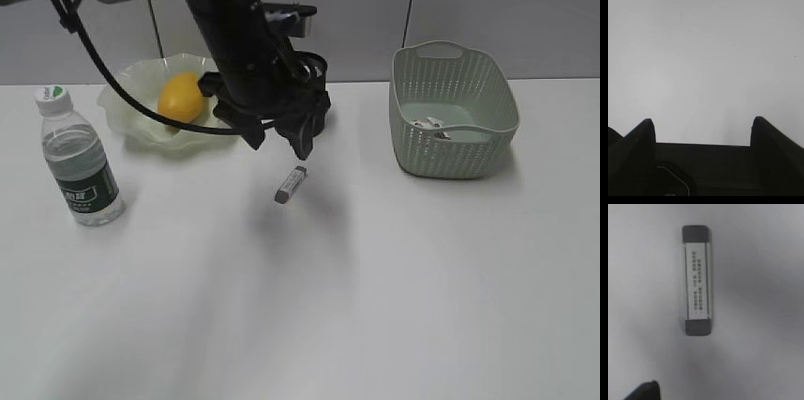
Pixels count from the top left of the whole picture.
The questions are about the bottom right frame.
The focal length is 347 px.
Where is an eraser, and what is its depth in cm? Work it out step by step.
Position in the image: (697, 281)
Edges: (696, 225), (698, 335)
Size in the image = sqrt((698 - 696)^2 + (335 - 225)^2) = 110 px
Actual size: about 6.4 cm
Depth = focal length * actual size / size in the image = 347 * 6.4 / 110 = 20.2 cm
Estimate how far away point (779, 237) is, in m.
0.212
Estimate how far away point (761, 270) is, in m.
0.213
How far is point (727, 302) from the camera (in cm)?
21.2
